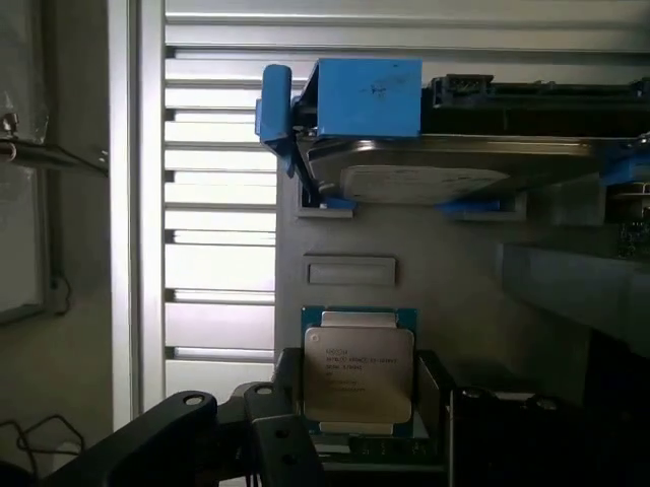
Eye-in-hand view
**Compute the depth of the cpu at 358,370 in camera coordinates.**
The camera is 14.0 cm from the cpu at 358,370.

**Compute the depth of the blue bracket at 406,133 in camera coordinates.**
The camera is 9.8 cm from the blue bracket at 406,133.

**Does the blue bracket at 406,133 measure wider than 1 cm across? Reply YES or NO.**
YES.

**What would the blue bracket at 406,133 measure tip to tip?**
Roughly 3.1 cm at its longest.

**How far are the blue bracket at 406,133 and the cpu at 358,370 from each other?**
My estimate is 8.3 cm.

